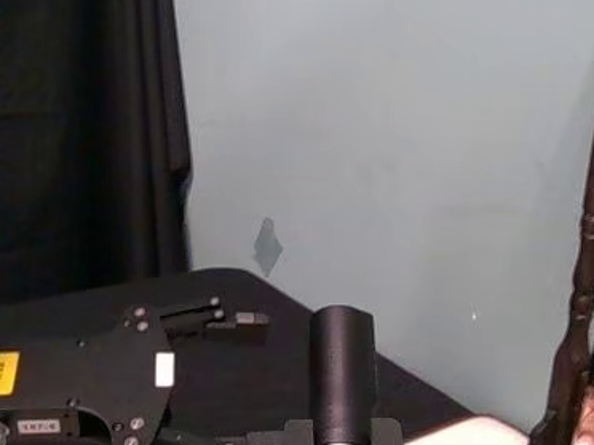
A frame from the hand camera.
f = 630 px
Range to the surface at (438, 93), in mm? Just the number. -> 507
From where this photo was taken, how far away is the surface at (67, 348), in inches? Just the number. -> 12.1
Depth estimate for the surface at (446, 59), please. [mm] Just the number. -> 496
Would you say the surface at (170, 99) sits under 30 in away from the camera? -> nope
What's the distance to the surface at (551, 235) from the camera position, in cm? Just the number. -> 43.3
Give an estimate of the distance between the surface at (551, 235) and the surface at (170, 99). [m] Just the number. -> 0.637
